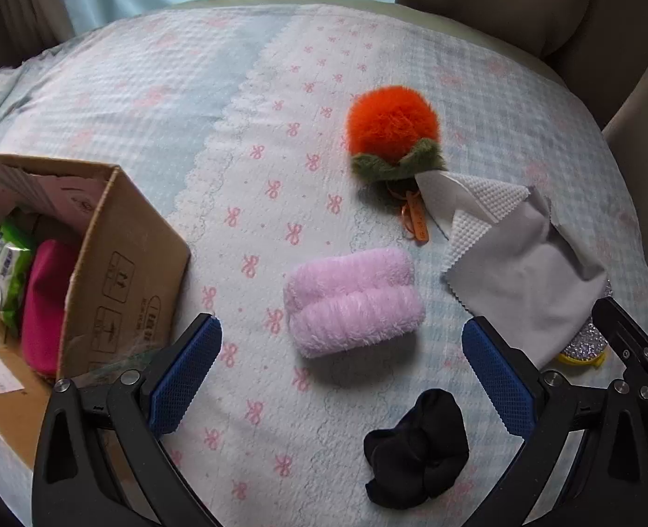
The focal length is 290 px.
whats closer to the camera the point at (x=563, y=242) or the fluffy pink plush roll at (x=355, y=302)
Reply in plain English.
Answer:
Should be the fluffy pink plush roll at (x=355, y=302).
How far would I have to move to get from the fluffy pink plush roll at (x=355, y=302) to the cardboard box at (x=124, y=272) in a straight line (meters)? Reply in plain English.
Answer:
About 0.116 metres.
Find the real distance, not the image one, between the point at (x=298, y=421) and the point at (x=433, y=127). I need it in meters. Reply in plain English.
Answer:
~0.216 metres
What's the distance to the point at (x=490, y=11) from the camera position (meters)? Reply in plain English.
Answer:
0.317 metres.
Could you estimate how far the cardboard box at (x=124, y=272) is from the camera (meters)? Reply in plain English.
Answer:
About 0.117 metres from the camera.
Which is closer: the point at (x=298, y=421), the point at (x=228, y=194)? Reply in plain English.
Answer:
The point at (x=298, y=421) is closer.
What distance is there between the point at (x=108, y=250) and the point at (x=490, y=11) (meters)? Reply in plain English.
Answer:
Roughly 0.662 metres.
